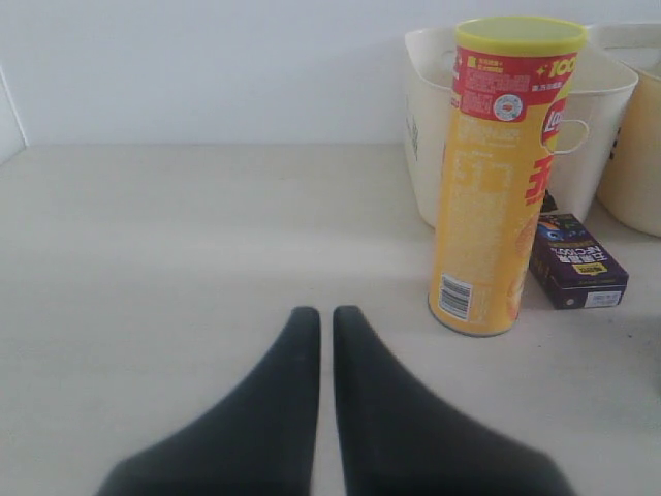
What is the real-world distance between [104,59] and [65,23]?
0.183 feet

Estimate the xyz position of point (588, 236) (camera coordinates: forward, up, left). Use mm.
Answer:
(410, -9, -207)

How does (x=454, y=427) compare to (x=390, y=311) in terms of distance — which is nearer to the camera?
(x=454, y=427)

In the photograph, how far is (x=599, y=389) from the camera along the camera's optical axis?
1.067 ft

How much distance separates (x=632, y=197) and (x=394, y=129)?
0.294 metres

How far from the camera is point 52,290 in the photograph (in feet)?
1.402

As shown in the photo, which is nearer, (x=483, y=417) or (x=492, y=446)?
(x=492, y=446)

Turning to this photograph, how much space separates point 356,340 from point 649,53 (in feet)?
2.155

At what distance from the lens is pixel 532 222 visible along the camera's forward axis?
0.325m

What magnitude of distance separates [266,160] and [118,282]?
0.262 metres

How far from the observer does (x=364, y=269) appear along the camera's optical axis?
17.32 inches

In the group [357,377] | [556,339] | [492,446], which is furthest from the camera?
[556,339]

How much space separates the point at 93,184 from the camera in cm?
59.5

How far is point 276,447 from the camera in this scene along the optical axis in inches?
2.34

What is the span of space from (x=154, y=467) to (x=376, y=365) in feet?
0.138

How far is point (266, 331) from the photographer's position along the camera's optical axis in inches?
14.89

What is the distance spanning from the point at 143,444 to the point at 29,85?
1.772 feet

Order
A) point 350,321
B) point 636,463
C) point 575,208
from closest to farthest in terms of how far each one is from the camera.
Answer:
point 350,321
point 636,463
point 575,208

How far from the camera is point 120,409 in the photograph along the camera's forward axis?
0.323 meters

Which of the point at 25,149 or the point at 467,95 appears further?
the point at 25,149

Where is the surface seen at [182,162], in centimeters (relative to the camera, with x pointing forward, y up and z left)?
(63.9, 7.8, 18.3)

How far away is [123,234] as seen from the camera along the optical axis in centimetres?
50.0

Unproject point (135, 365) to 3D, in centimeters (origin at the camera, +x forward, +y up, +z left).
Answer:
(35.4, -9.7, 13.3)
